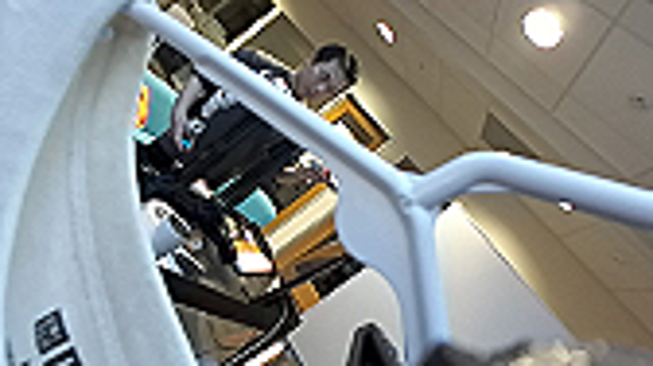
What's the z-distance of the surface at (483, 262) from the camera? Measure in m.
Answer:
It's 2.10 m away.
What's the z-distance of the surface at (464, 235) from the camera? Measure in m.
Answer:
It's 2.17 m away.
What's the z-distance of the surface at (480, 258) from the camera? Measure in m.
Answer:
It's 2.11 m away.
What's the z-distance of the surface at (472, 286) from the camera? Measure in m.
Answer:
It's 2.08 m away.
